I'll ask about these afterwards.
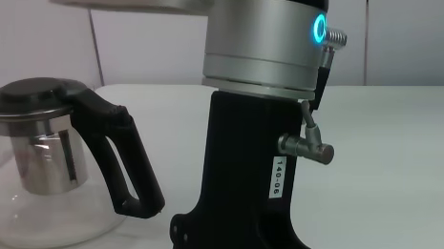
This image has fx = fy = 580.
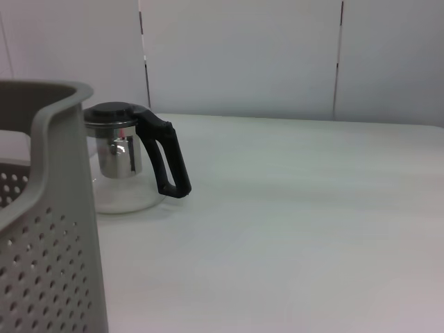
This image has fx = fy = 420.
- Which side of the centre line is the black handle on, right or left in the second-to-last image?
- left
